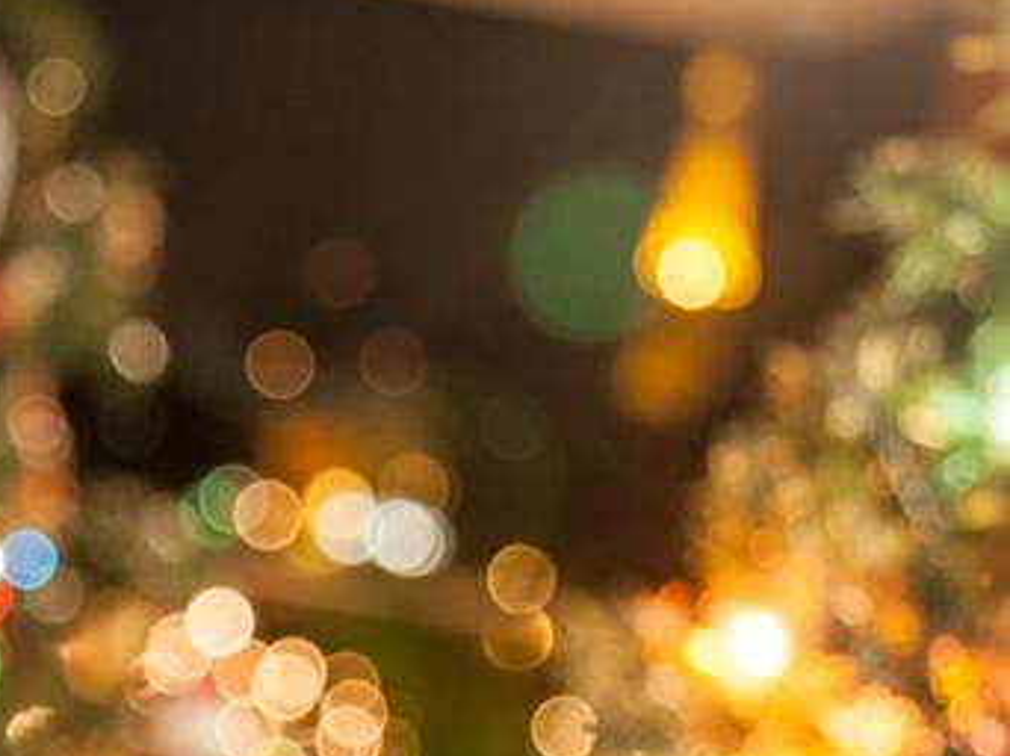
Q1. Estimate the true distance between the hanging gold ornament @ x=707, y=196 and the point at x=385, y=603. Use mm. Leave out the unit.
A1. 332

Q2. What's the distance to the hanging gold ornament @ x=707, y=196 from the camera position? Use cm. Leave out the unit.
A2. 205.1

